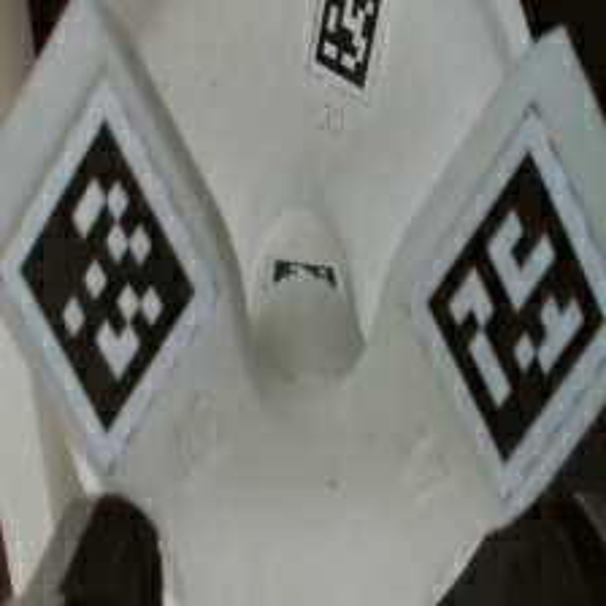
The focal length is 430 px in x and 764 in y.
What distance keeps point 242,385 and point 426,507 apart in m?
0.029

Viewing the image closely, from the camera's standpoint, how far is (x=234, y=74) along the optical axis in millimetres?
165

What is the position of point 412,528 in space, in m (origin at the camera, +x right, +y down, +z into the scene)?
(0.016, 0.019, 0.063)

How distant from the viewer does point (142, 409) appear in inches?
2.37

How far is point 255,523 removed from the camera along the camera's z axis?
6.4cm

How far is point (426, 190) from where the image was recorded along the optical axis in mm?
175

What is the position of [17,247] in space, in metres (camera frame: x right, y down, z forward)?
(-0.038, -0.004, 0.057)

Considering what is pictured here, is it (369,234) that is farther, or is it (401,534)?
(369,234)

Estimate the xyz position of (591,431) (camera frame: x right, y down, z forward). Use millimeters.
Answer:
(133, 35, 201)

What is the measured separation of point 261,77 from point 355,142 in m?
0.040

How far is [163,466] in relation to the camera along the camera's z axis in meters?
0.062

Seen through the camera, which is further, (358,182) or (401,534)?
(358,182)

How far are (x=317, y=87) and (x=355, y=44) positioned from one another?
1.7 cm

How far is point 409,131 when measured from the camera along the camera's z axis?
0.171 metres

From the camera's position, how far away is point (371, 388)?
0.060 m

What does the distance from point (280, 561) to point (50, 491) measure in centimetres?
14.7

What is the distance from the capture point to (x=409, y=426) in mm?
60

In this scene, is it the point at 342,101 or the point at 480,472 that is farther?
the point at 342,101

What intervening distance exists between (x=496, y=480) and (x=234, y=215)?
13.1 centimetres

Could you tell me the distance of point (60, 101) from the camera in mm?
54

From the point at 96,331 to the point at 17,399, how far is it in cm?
13.2
